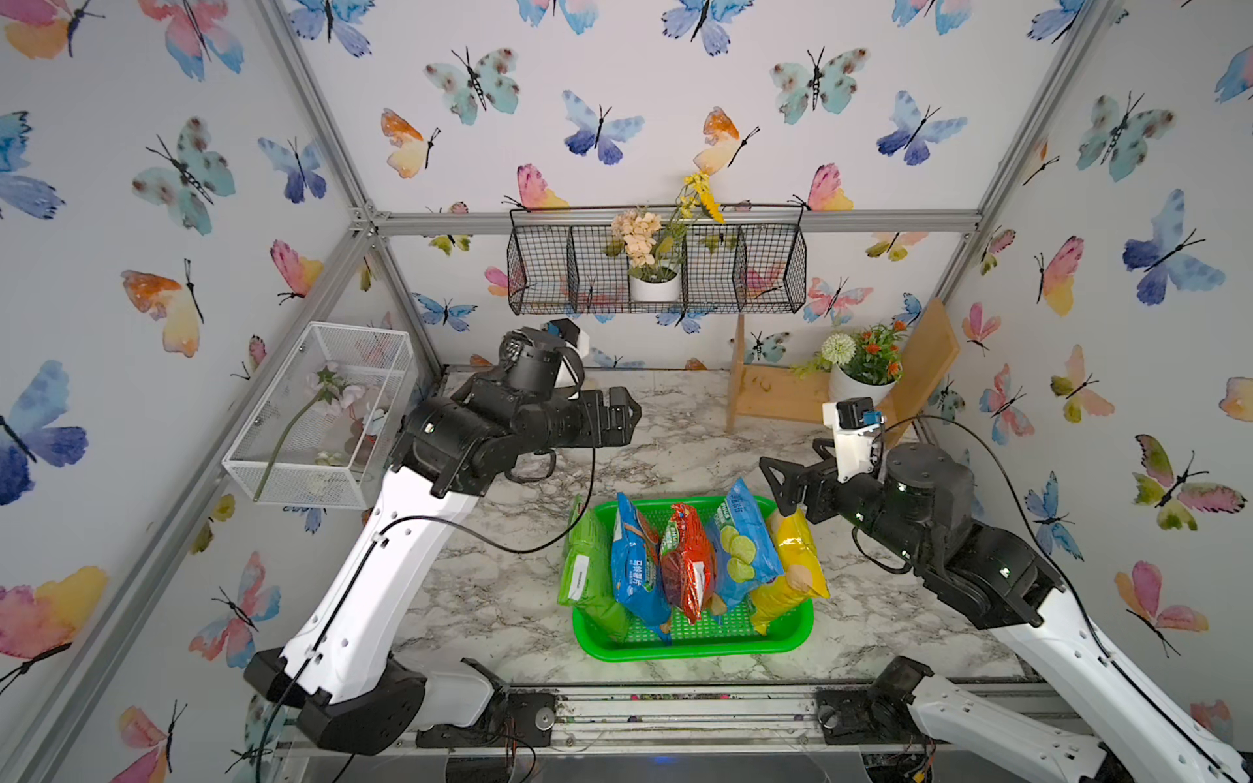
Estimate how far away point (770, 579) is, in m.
0.74
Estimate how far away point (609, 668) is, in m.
0.80
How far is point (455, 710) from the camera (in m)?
0.58
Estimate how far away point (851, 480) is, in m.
0.55
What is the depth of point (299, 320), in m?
0.76
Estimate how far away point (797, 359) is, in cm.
118.4
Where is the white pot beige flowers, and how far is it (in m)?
(654, 270), 0.914 m
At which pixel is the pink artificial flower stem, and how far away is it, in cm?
(325, 389), 75.6 cm
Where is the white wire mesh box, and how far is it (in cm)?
(327, 434), 72.7 cm
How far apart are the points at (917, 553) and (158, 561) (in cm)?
77.5
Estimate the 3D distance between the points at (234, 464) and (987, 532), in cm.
83.2
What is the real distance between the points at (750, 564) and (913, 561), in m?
0.27
